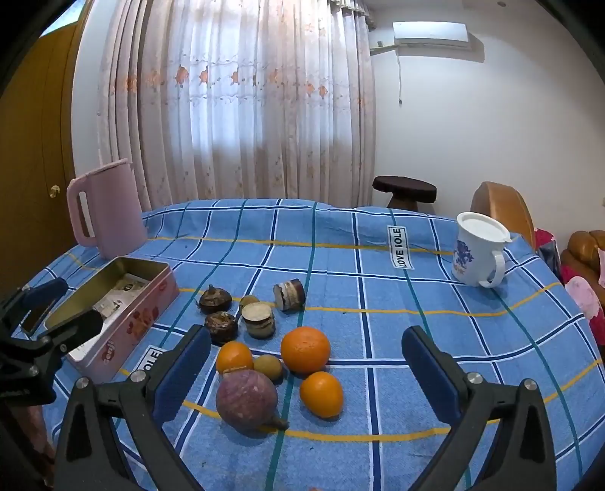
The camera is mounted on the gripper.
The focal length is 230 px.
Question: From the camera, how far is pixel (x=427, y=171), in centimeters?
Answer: Approximately 206.3 cm

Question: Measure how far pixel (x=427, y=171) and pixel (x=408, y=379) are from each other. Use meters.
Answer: Approximately 2.452 m

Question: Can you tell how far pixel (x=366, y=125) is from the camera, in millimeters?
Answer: Approximately 2018 mm

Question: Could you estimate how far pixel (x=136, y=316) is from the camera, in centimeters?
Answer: Approximately 22.1 cm

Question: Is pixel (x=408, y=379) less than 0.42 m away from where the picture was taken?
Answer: Yes

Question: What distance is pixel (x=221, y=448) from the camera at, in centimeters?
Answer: Approximately 13.0 cm

